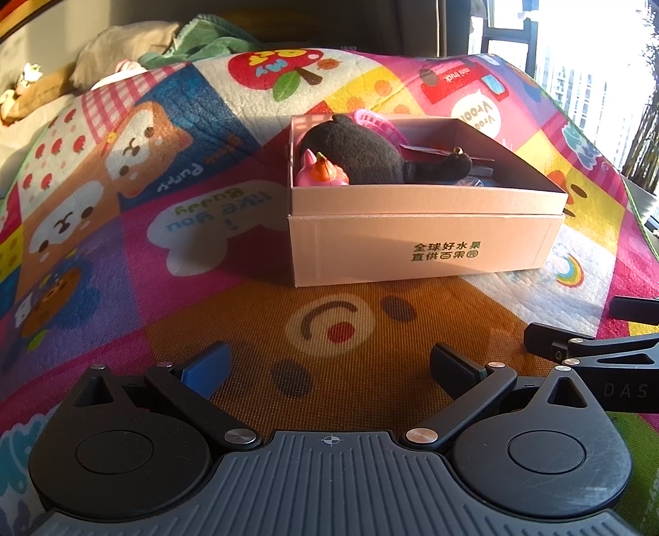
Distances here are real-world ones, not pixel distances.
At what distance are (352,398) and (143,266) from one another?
0.608 ft

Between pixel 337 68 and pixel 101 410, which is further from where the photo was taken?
pixel 337 68

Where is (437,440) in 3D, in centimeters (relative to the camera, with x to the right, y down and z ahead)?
(2.4, 3.8, 5.9)

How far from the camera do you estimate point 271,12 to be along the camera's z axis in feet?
2.248

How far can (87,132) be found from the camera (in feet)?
1.135

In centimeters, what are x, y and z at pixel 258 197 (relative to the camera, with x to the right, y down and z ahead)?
(-7.2, -7.5, 30.1)

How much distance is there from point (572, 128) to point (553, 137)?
8.2 cm

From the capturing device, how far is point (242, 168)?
35.0 cm

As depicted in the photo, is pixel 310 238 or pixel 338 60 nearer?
pixel 310 238

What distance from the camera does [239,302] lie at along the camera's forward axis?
0.187 m

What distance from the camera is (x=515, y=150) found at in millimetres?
362

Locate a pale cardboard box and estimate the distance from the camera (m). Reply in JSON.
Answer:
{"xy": [424, 251], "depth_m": 0.188}

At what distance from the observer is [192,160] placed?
355mm

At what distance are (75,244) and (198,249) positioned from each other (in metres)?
0.198

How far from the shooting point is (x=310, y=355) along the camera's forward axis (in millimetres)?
159

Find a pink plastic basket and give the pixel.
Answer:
(373,121)

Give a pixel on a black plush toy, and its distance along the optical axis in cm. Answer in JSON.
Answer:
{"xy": [363, 152], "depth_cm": 21.0}

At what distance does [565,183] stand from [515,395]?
1.448ft

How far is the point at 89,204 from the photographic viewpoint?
0.334 m

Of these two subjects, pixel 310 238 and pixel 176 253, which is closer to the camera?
pixel 310 238
